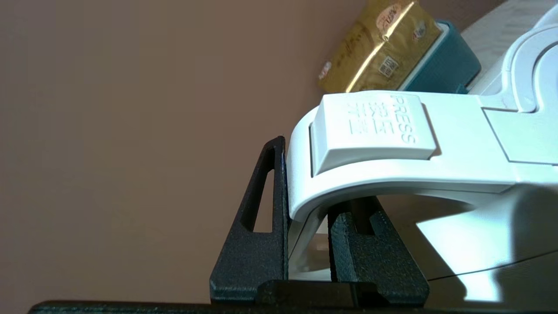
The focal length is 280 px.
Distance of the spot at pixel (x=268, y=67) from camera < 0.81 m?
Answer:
Yes
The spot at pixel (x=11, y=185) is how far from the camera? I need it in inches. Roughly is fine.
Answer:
12 in
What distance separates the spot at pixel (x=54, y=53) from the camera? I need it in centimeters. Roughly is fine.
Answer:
29 cm
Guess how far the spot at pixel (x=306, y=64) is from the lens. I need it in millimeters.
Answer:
414 mm
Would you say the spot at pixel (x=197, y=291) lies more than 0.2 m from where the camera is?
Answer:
Yes
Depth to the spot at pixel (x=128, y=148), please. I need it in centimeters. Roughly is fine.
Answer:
34 cm
